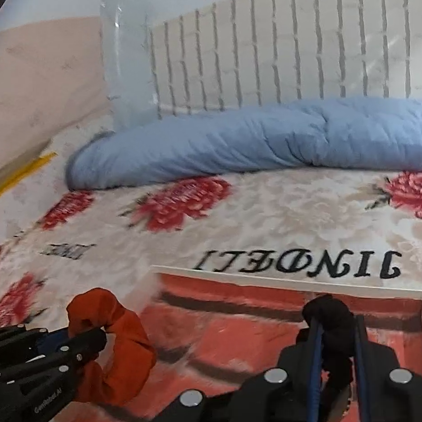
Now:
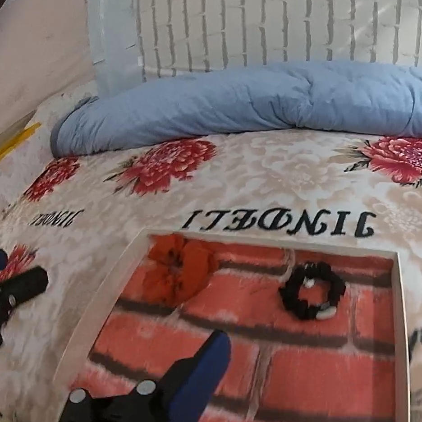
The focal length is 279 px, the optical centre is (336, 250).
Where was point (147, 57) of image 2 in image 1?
[162, 94]
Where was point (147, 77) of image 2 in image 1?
[162, 115]
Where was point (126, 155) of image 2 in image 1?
[140, 192]
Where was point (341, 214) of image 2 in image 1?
[364, 254]
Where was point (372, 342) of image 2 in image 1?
hidden
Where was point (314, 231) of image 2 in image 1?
[336, 272]
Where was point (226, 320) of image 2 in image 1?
[239, 369]
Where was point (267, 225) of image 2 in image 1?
[285, 267]
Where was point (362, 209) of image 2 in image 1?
[386, 248]
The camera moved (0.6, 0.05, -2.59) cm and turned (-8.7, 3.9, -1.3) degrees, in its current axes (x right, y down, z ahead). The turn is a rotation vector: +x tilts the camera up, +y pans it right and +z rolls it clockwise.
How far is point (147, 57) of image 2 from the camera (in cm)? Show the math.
Same point in image 1: (162, 94)
Lens distortion: too large to triangulate
Estimated depth ≈ 76.4 cm
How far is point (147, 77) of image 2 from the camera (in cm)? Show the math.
Same point in image 1: (162, 115)
Lens distortion: too large to triangulate
Estimated depth ≈ 83.2 cm
